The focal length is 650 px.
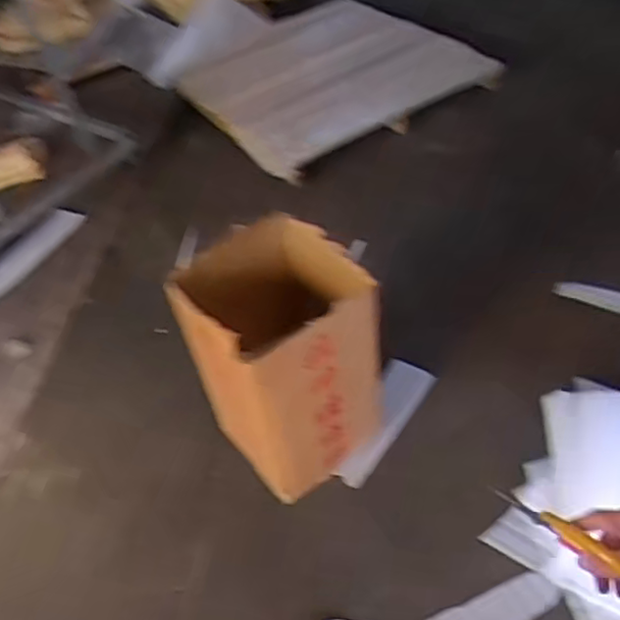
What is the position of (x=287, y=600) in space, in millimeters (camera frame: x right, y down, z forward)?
(-49, 641, 1423)

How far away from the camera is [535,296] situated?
5.760ft

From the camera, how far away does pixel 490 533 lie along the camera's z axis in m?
1.334

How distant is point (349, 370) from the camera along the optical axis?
1270 millimetres

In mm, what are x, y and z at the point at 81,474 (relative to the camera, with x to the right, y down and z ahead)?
(-554, 399, 1567)

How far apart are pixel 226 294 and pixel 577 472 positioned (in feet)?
2.711

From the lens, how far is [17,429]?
5.629 feet

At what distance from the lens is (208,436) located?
1.597 metres

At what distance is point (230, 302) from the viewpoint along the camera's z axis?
1316 millimetres

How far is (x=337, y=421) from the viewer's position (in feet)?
4.497

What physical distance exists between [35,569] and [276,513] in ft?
1.903

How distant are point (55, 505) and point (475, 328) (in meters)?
1.113

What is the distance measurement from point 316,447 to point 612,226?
1.091 metres

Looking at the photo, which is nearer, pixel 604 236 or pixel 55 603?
pixel 55 603

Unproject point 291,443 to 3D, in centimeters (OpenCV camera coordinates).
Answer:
(-3.7, 27.1, 130.8)

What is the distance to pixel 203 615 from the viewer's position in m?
1.395

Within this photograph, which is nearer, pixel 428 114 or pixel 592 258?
pixel 592 258

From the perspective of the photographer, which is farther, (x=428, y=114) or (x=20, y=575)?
(x=428, y=114)

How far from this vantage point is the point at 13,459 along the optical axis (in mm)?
1691

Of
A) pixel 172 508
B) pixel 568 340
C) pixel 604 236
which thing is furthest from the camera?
pixel 604 236

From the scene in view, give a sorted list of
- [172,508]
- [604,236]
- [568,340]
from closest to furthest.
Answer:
[172,508] < [568,340] < [604,236]

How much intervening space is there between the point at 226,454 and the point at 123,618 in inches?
16.31

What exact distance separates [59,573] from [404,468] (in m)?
0.803
